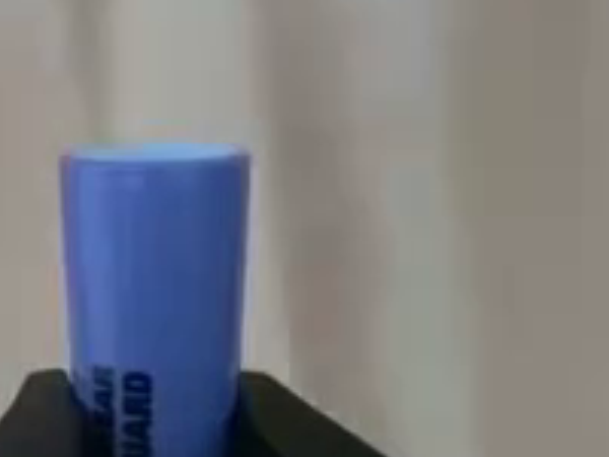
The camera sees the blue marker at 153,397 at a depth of 3.4 inches.
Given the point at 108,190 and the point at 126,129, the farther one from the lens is the point at 126,129.
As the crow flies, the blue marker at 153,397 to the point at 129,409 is 0.1 inches.
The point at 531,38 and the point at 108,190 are 7.3 inches apart.
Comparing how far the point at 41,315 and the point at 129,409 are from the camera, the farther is the point at 41,315.
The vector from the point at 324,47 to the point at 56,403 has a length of 6.9 inches.
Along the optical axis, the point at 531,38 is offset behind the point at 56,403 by 6.2 inches.
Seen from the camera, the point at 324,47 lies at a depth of 10.0 inches.
